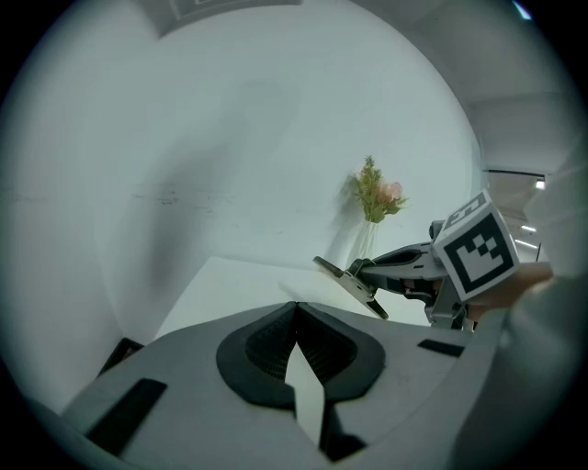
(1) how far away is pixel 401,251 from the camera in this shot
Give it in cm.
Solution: approx. 18.3 cm
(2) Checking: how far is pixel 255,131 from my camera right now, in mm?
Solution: approx. 324 mm
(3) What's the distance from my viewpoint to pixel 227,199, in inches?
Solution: approx. 13.9 in
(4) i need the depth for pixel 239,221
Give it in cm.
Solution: approx. 37.6 cm
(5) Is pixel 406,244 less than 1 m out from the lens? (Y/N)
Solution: Y
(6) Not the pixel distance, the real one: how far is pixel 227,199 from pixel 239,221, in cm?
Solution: approx. 7.0 cm
